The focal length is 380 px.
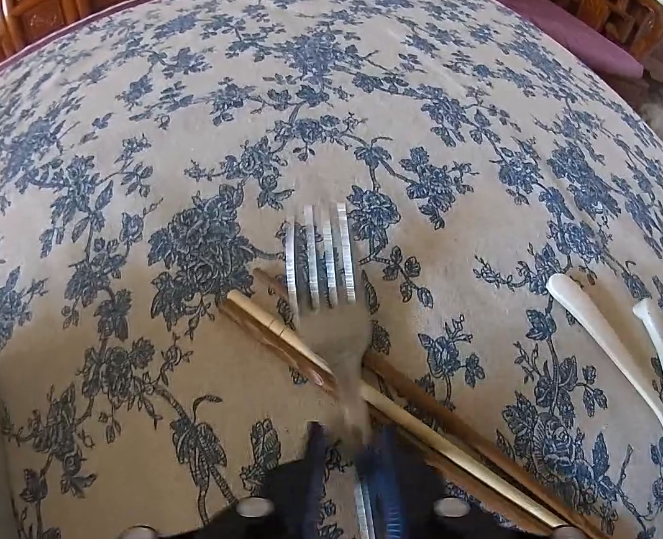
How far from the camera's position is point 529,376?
0.450 feet

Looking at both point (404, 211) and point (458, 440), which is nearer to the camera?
point (458, 440)

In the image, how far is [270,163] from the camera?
0.192 m

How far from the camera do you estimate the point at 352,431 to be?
0.123 meters

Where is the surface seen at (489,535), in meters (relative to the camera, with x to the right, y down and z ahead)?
(0.032, 0.052, 0.058)

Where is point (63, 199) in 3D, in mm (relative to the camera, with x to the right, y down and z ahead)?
(-156, -48, 182)

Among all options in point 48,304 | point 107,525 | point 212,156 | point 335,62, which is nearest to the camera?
point 107,525

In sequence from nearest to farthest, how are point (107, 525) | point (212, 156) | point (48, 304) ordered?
point (107, 525) < point (48, 304) < point (212, 156)

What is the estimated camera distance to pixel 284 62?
25.4 cm

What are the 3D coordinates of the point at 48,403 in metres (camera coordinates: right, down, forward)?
(-0.122, 0.050, 0.123)

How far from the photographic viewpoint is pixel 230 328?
144mm

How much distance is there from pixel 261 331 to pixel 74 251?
11.1cm

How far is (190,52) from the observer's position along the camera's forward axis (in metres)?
0.270

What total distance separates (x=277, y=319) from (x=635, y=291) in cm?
19.0

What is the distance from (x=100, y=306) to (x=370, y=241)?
123mm

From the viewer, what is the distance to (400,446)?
99 mm

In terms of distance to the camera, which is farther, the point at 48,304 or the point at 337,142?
the point at 337,142

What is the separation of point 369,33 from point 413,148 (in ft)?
0.551

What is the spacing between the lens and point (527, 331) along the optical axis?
0.148 m

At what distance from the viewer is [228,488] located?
0.112 m

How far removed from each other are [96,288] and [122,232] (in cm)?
3.1

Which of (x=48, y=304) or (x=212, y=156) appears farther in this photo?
(x=212, y=156)

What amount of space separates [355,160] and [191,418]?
14.5 cm
